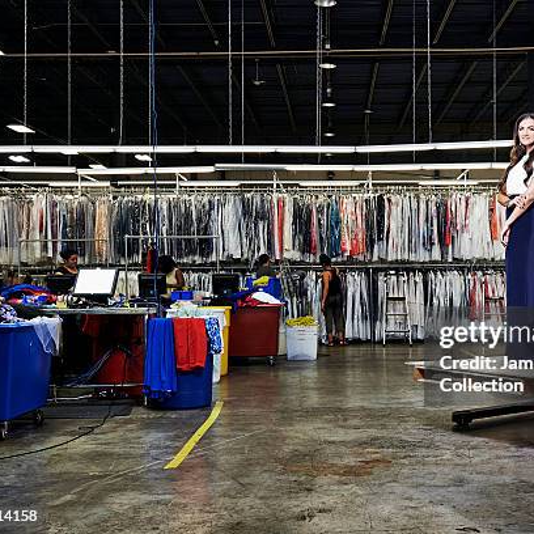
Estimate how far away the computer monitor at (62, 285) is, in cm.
880.5
